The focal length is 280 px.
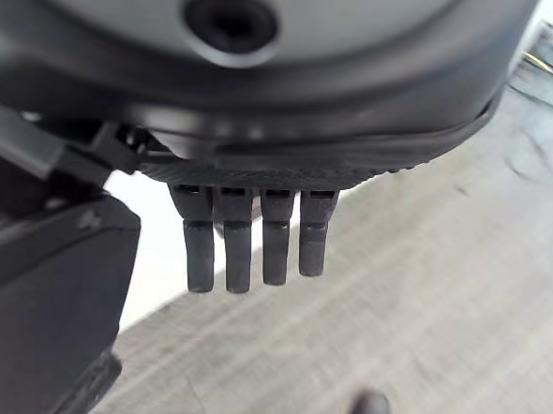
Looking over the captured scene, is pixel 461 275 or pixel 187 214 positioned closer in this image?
pixel 187 214

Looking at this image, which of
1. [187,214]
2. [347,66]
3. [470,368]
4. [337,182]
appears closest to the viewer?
[347,66]

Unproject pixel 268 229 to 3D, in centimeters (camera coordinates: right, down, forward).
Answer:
(-0.4, 1.3, 15.0)

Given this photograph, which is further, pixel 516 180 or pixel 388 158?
pixel 516 180

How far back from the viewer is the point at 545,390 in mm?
476

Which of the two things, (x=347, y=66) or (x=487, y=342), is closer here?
(x=347, y=66)

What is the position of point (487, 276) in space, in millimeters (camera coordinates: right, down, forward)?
(431, 143, 569)

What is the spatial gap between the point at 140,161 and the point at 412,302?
61.0cm

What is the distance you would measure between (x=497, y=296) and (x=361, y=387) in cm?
32.5

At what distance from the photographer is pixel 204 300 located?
58.6 cm

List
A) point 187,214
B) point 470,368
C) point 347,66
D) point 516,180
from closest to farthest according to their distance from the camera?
point 347,66
point 187,214
point 470,368
point 516,180

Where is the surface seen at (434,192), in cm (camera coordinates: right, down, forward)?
(36.9, -3.3, 65.8)

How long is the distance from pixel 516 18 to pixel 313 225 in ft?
0.377

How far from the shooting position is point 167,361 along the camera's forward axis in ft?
1.782

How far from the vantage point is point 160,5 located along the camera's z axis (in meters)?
0.039

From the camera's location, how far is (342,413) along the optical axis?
490 mm

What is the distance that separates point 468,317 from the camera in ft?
1.768

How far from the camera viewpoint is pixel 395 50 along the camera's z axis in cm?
4.5

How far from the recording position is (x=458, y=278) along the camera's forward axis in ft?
1.874

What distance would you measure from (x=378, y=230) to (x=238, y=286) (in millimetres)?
518

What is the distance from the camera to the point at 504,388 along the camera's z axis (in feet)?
1.587

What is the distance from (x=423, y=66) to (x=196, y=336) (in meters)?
0.614

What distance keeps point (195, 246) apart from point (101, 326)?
0.280ft
